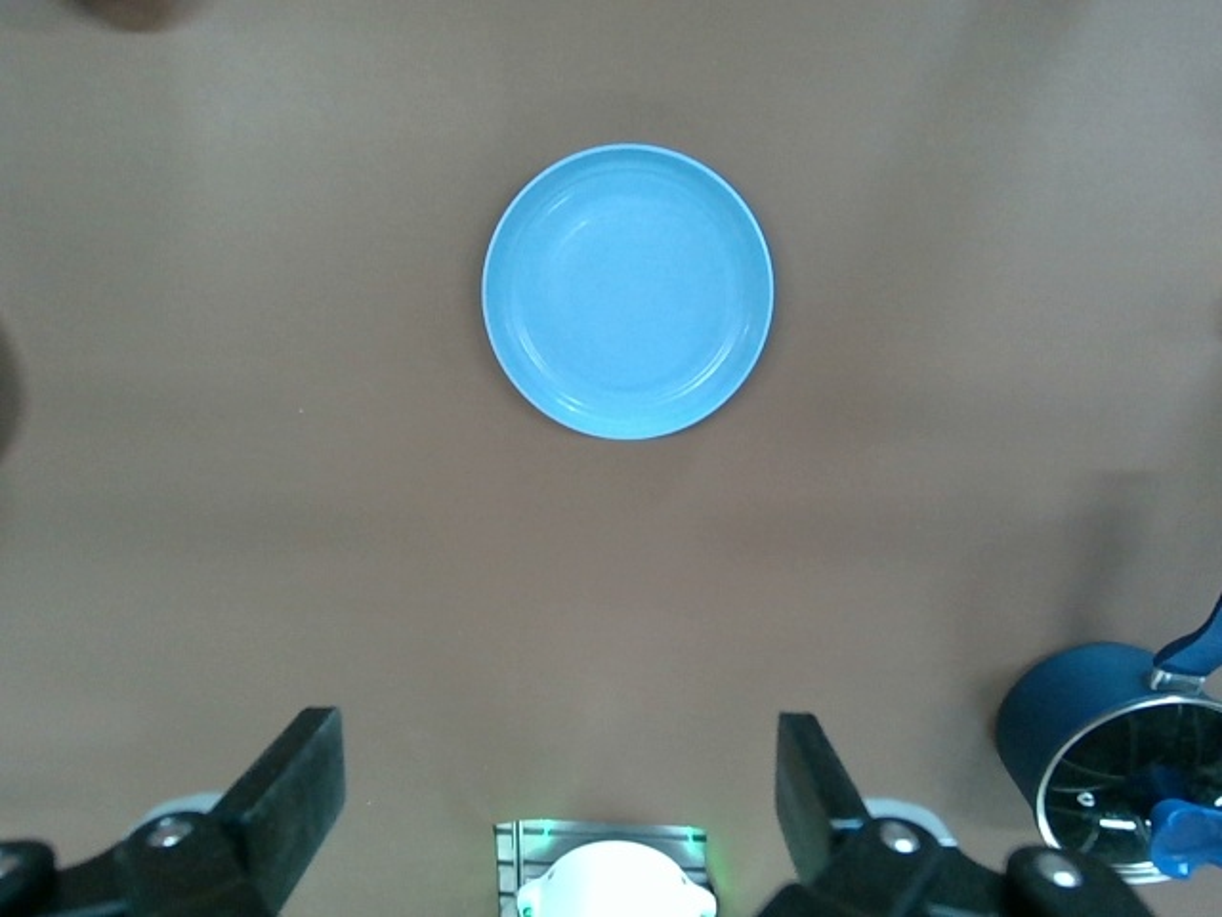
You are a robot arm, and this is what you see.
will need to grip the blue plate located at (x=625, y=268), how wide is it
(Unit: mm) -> 200 millimetres
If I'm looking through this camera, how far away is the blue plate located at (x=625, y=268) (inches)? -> 20.4 inches
